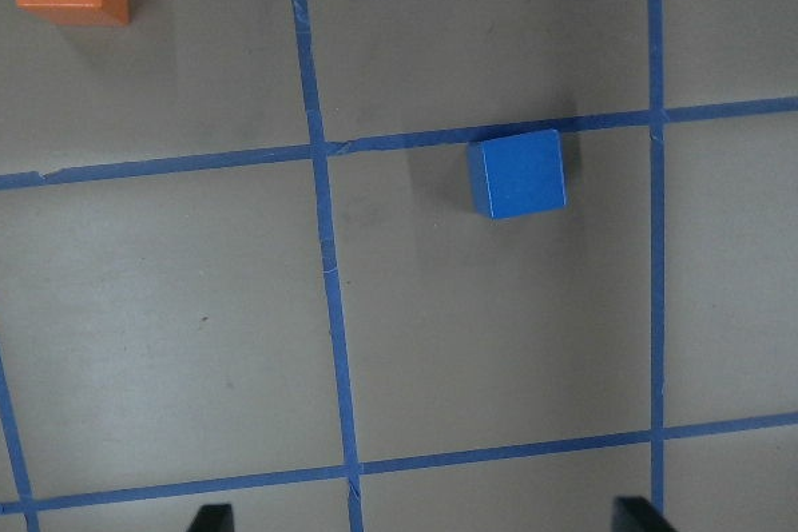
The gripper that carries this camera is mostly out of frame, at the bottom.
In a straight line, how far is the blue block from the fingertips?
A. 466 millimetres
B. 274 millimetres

B

